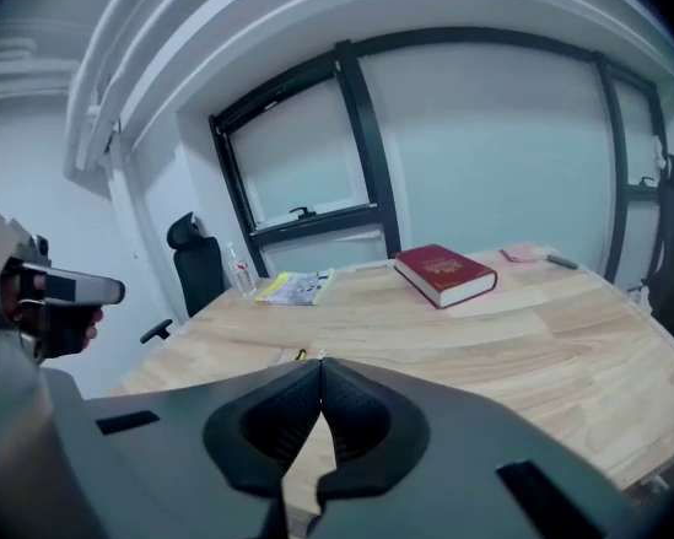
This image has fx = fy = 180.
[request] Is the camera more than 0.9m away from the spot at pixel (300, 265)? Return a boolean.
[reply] true
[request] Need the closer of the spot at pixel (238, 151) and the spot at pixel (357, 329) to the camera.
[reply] spot at pixel (357, 329)
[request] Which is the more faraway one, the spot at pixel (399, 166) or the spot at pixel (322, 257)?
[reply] spot at pixel (322, 257)
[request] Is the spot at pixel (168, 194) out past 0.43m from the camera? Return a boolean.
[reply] true
